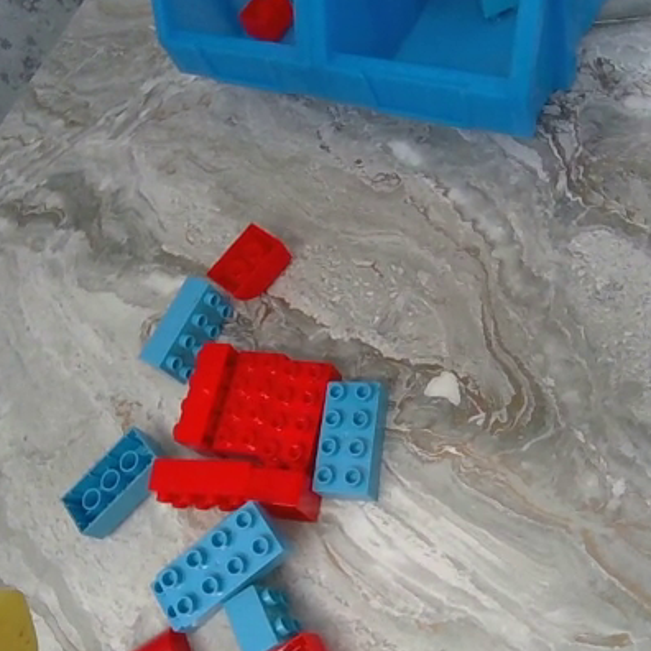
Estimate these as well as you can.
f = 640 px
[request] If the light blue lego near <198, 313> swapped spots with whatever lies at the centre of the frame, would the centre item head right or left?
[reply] Left.
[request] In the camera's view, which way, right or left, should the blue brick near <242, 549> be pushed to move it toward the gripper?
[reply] Right.
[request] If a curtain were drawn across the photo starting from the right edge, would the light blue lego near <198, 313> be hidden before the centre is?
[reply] No.
